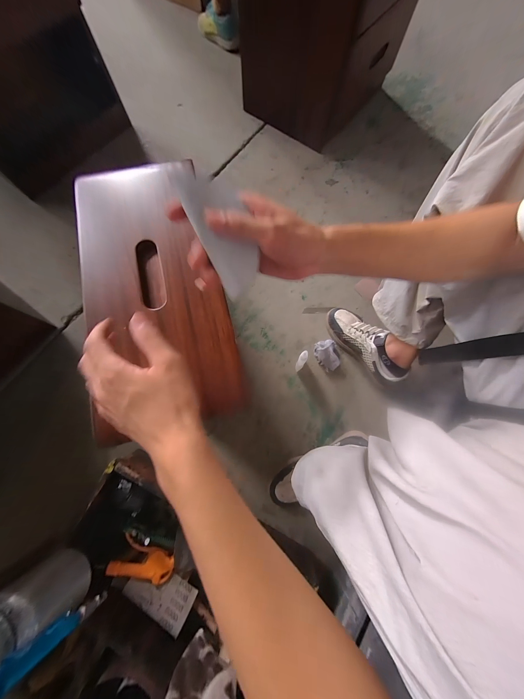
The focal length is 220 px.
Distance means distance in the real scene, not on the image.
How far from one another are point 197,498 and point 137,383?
0.10 metres

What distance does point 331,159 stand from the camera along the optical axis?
2.796ft

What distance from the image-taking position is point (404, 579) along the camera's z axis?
0.12 m

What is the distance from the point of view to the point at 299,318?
68.2cm

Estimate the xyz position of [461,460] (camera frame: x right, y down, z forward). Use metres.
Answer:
(0.134, 0.075, 0.151)

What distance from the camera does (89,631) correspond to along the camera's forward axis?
398 millimetres

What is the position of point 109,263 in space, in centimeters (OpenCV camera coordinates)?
(-23.9, -13.4, 35.1)

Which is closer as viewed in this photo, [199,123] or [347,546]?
[347,546]

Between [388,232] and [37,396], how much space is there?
0.86 meters

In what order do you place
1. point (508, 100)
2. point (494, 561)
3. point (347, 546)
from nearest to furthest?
point (494, 561) < point (347, 546) < point (508, 100)

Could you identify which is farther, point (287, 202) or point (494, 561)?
point (287, 202)

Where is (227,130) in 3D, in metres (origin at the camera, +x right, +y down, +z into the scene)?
(-0.145, -0.933, 0.956)

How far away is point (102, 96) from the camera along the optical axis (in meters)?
0.80

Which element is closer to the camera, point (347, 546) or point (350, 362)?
point (347, 546)

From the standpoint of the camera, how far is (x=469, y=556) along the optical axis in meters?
0.10

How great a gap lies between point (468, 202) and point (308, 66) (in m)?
0.81

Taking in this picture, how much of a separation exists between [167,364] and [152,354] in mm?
19

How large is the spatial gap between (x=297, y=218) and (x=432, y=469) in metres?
0.24

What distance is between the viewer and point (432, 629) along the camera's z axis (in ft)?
0.33

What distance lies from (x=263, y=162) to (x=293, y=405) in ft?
2.95

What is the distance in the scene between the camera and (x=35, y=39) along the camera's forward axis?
0.67 metres

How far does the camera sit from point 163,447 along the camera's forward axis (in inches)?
7.16

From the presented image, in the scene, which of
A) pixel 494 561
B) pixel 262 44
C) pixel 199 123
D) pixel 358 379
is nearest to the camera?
pixel 494 561
